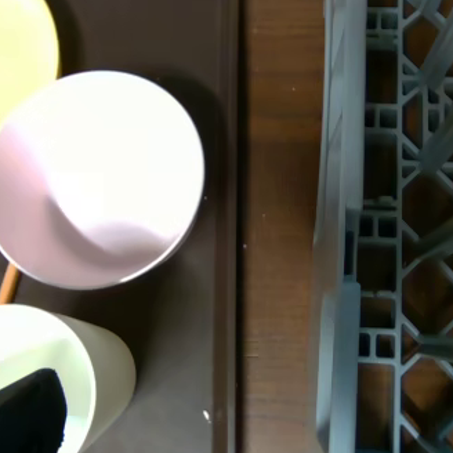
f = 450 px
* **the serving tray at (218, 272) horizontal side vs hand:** left
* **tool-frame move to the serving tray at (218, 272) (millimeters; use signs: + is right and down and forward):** (-35, 57, 165)
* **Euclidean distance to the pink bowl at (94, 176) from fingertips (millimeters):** 226
